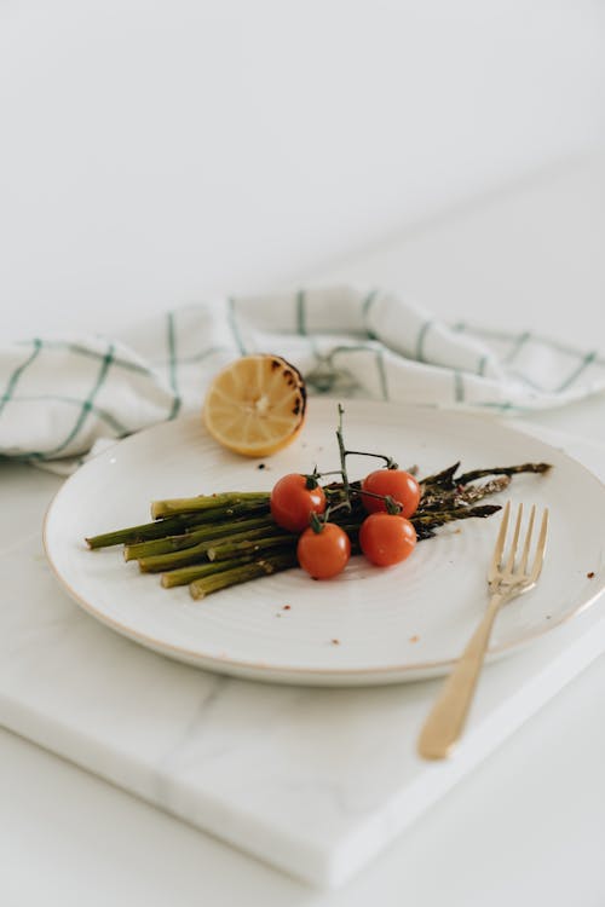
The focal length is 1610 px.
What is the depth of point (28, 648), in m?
0.740
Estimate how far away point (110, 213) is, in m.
1.099
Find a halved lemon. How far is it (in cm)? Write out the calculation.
Position in the image: (255, 405)
Endpoints: (217, 440), (297, 369)
Apparent span = √((297 − 217)² + (440 − 369)²) = 107 px
Physical span ≈ 6.0 cm
Depth = focal length × physical span / apparent span = 1610 × 6.0 / 107 = 90.3 cm
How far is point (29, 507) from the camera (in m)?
0.896
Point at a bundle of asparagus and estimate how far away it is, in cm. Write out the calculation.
Position in the image: (268, 547)
Endpoints: (90, 547), (547, 467)
Apparent span = √((547 − 90)² + (547 − 467)²) = 464 px
Physical span ≈ 22.8 cm
Depth = focal length × physical span / apparent span = 1610 × 22.8 / 464 = 79.1 cm
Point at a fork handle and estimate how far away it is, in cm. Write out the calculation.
Position in the image: (457, 691)
Endpoints: (428, 758), (500, 594)
Apparent span = √((500 − 428)² + (758 − 594)²) = 179 px
Physical span ≈ 7.1 cm
Depth = focal length × physical span / apparent span = 1610 × 7.1 / 179 = 63.9 cm
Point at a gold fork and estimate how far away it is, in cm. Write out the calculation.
Position in the image: (476, 650)
Endpoints: (430, 758), (534, 507)
Apparent span = √((534 − 430)² + (758 − 507)²) = 272 px
Physical span ≈ 11.1 cm
Depth = focal length × physical span / apparent span = 1610 × 11.1 / 272 = 65.7 cm
